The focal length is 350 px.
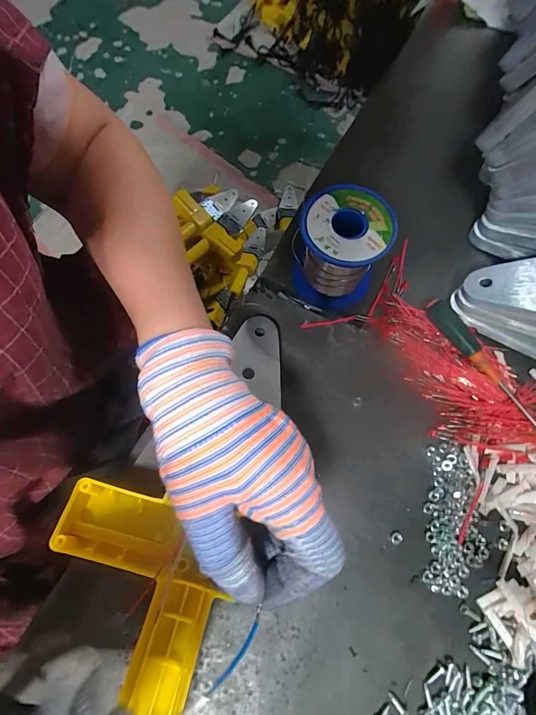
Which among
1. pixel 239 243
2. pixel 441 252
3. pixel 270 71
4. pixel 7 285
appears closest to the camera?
pixel 7 285

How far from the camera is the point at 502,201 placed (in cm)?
27.5

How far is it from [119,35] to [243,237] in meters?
1.46

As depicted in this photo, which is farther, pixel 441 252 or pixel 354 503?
pixel 441 252

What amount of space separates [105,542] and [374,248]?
0.26 meters

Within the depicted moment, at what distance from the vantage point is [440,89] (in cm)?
42.6

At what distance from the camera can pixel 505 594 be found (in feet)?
0.73

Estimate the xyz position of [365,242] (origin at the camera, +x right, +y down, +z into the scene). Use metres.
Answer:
(0.066, -0.078, 0.243)

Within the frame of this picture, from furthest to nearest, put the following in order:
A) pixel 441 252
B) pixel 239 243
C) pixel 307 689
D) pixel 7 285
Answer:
1. pixel 239 243
2. pixel 441 252
3. pixel 307 689
4. pixel 7 285

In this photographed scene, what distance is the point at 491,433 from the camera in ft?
0.83

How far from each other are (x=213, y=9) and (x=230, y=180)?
1.47m

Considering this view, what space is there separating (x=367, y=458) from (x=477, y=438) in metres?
0.08

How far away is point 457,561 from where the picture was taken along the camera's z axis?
9.06 inches

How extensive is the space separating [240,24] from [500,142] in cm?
220.8

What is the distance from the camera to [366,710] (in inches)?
8.03

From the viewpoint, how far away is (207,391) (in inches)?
6.45

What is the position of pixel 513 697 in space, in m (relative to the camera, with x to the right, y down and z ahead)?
(0.145, 0.202, 0.200)

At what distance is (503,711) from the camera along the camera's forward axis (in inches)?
7.78

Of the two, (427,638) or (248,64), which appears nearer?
(427,638)

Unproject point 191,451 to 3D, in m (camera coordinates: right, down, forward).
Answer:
(-0.034, 0.041, 0.152)

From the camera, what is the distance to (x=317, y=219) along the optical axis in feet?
0.82

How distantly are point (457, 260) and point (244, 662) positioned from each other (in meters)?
0.36

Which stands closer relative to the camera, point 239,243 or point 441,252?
point 441,252
